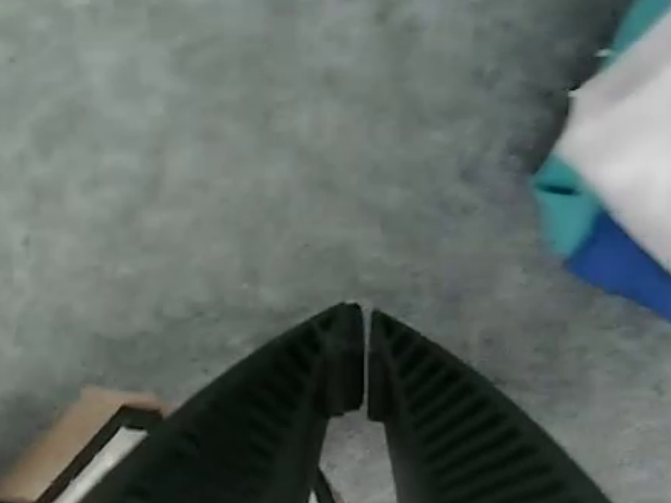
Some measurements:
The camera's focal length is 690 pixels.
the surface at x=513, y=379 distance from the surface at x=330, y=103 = 0.121 m
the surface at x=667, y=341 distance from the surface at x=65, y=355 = 0.216 m
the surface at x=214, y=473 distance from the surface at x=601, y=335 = 0.190 m
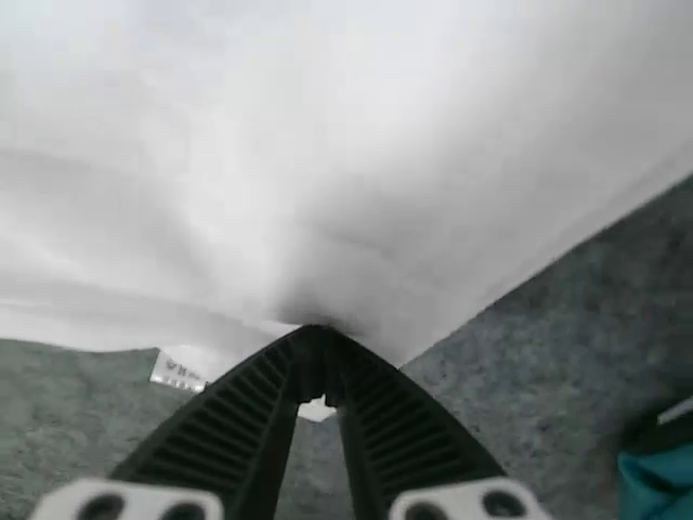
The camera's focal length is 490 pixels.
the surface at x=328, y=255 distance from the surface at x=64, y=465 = 0.141 m
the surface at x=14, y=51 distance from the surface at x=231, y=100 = 0.042 m
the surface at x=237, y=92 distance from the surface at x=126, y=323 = 0.075 m
